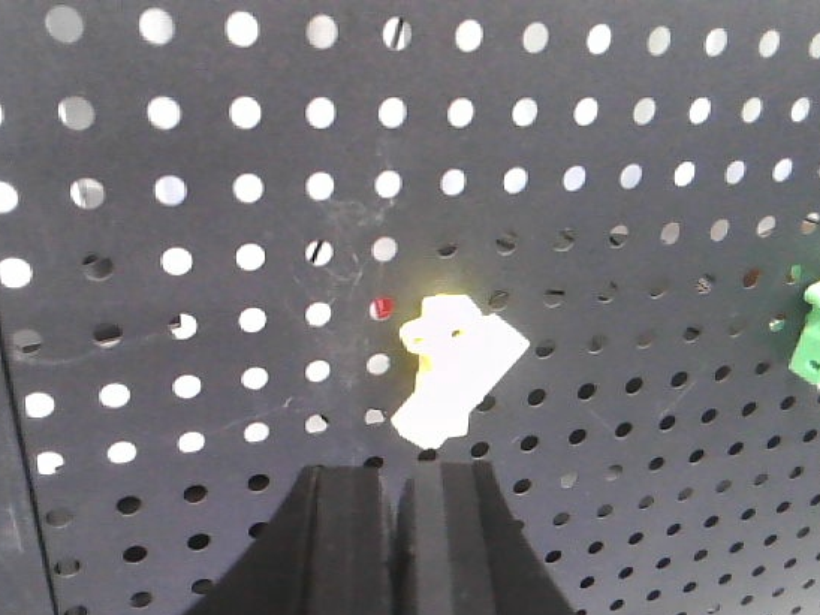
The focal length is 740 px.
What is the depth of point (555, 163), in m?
0.18
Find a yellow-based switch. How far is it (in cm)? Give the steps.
Location: (466, 347)
Edge pixels: (397, 430), (481, 314)
Size in the image = sqrt((481 - 397)^2 + (430 - 314)^2) = 143 px
Physical size: about 3.6 cm
Distance = focal length * physical size / size in the image = 740 * 3.6 / 143 = 18.6 cm
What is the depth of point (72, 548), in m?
0.19
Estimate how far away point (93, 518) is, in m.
0.19
